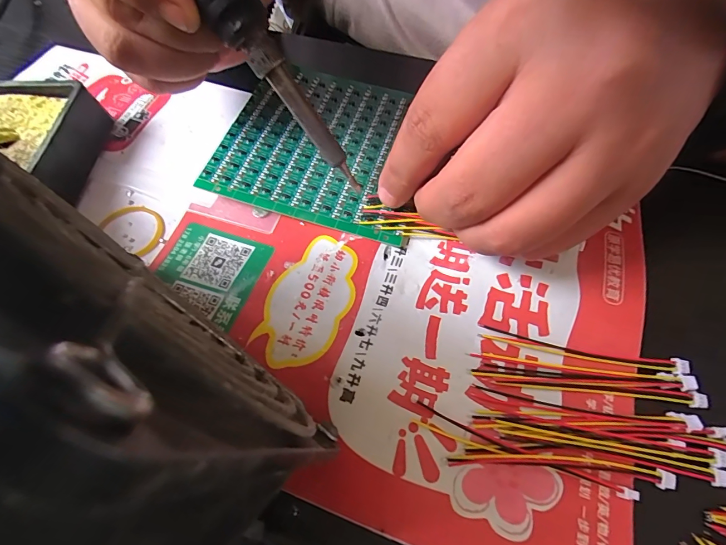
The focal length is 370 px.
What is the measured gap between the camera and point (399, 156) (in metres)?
0.140

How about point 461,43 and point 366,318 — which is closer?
point 461,43

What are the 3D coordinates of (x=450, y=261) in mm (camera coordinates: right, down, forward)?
(37, -5, 160)

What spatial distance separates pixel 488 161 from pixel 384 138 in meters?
0.092

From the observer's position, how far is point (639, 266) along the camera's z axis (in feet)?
0.495

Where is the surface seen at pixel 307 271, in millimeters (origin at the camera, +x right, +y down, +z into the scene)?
(-24, -1, 161)

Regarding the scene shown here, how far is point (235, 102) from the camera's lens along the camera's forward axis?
21.4 cm

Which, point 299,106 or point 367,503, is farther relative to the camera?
point 299,106

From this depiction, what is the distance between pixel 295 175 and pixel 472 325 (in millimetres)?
107

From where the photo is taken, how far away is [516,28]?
3.98 inches

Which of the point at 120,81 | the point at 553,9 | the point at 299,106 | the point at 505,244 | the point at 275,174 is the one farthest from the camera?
the point at 120,81

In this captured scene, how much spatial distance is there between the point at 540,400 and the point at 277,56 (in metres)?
0.157

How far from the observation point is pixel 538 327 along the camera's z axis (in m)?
0.145

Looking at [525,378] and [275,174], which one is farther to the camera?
[275,174]

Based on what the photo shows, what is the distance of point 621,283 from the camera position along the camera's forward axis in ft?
0.488

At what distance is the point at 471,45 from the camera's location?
4.32 inches

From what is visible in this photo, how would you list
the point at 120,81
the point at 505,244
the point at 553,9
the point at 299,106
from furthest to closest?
the point at 120,81 > the point at 299,106 > the point at 505,244 > the point at 553,9

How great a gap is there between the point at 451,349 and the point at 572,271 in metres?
0.059

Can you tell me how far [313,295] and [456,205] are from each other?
69 mm

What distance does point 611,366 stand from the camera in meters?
0.139

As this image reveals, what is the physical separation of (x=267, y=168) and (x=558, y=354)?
150mm

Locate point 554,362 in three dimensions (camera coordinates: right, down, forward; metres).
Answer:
(0.072, 0.034, 0.141)

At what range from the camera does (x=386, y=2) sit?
0.864ft
